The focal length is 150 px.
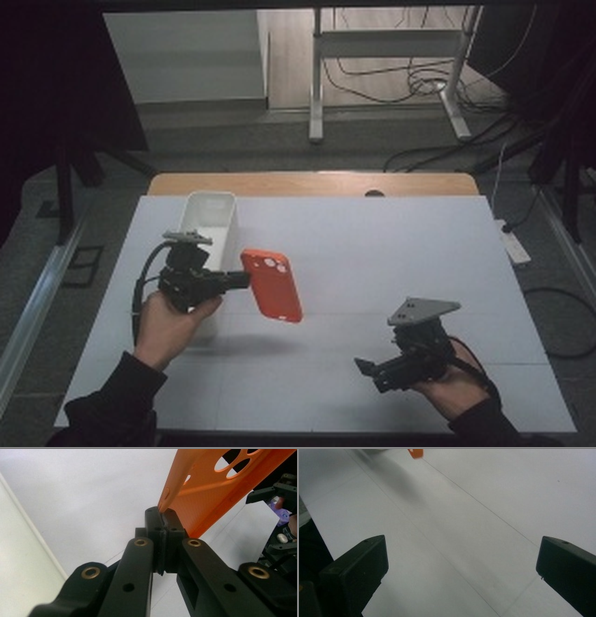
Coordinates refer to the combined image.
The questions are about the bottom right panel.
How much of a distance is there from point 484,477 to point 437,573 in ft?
0.54

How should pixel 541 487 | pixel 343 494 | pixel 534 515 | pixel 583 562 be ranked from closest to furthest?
pixel 583 562
pixel 534 515
pixel 541 487
pixel 343 494

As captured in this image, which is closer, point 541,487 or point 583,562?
point 583,562

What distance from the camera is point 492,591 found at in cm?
16.8

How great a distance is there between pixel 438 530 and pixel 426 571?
2.25 inches

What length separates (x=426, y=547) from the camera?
0.20 metres

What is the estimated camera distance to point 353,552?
7.0 centimetres

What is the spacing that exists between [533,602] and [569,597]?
0.345ft

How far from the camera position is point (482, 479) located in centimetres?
24.2

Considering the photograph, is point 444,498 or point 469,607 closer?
point 469,607

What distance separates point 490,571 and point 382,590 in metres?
0.13

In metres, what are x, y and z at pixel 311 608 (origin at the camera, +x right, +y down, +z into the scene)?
(-0.041, 0.023, 0.046)

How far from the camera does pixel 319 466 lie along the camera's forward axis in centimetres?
28.5

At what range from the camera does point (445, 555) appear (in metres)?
0.19

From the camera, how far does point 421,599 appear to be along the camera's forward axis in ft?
0.56

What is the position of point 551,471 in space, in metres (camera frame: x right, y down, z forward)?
(0.165, -0.098, 0.240)

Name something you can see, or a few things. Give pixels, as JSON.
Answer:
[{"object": "phone case", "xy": [415, 453]}]

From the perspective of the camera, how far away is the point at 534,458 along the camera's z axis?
0.26 m
